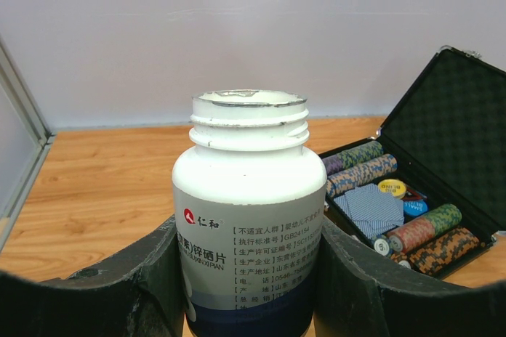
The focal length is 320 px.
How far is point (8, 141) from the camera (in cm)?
60.7
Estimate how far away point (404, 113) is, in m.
0.64
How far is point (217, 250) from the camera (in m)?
0.09
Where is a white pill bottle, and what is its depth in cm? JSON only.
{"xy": [249, 176], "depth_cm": 8.3}
